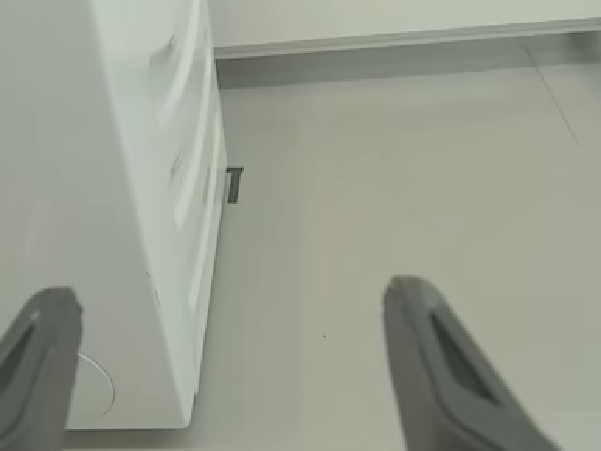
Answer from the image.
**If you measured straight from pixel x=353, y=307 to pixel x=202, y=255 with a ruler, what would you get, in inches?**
6.3 inches

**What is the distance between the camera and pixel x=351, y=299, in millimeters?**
783 millimeters

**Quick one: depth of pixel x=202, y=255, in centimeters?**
72.9 centimeters

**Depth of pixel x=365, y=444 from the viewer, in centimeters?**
64.3 centimeters

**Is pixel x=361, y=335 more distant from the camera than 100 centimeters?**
no

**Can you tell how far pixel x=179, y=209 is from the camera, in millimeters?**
622 millimeters

